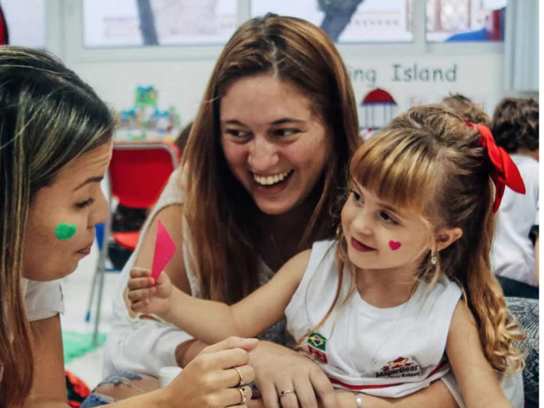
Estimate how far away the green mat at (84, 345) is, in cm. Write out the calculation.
Edges: (63, 340), (105, 340)
True span ≈ 19.6 cm
Span in the image = 105 − 63 = 42 px
Focal length ≈ 850 px
Depth = focal length × true span ÷ span in the image = 850 × 19.6 ÷ 42 = 396.7 cm
